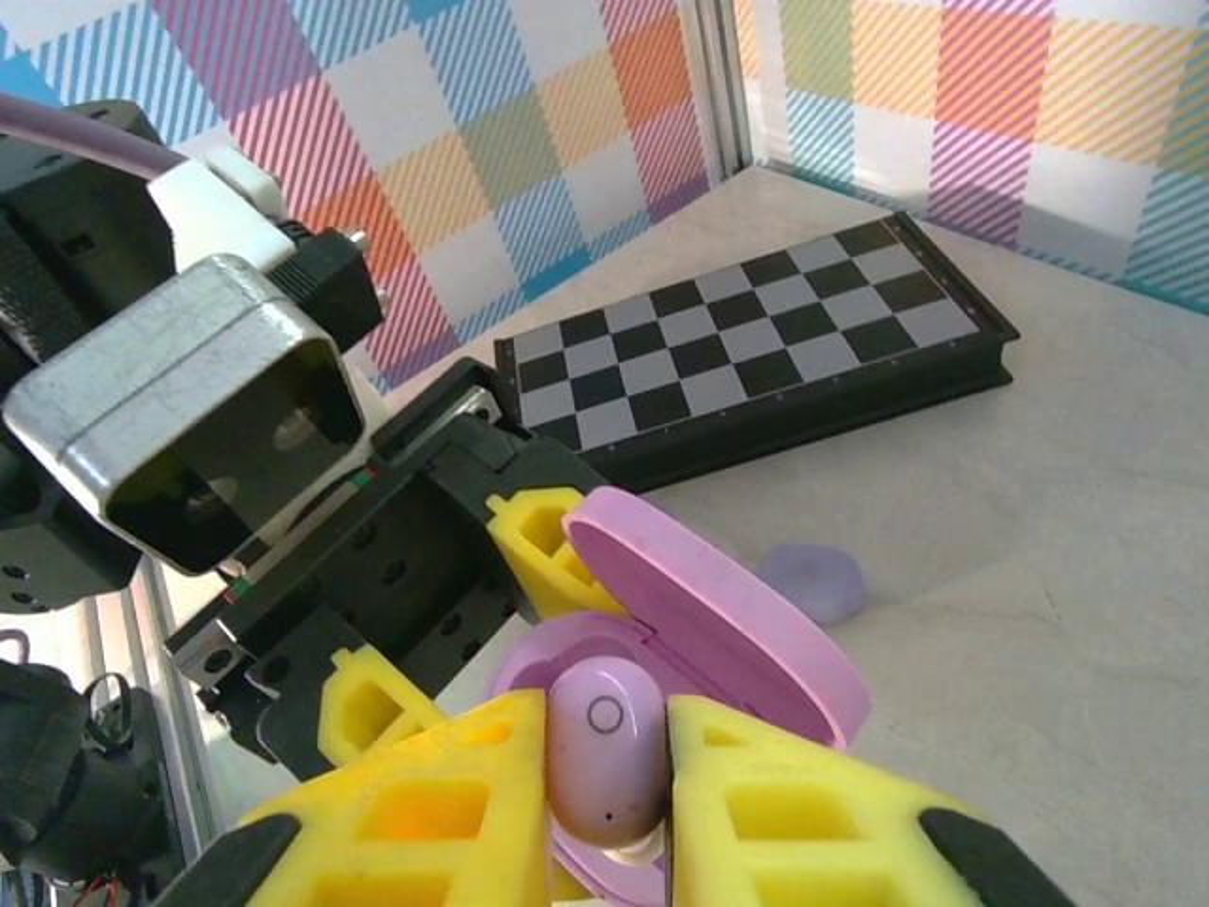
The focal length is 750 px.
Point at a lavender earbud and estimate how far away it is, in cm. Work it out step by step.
Location: (605, 756)
Edges: (607, 656), (607, 853)
Span in the image = 853 - 656 = 197 px
Actual span ≈ 2.2 cm
Depth = focal length * actual span / span in the image = 750 * 2.2 / 197 = 8.4 cm
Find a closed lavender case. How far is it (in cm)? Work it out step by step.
Location: (813, 582)
Edges: (780, 546), (861, 611)
Span in the image = sqrt((861 - 780)^2 + (611 - 546)^2) = 104 px
Actual span ≈ 5.7 cm
Depth = focal length * actual span / span in the image = 750 * 5.7 / 104 = 41.1 cm
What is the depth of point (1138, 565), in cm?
40.0
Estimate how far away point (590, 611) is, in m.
0.147
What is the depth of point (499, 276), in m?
0.775
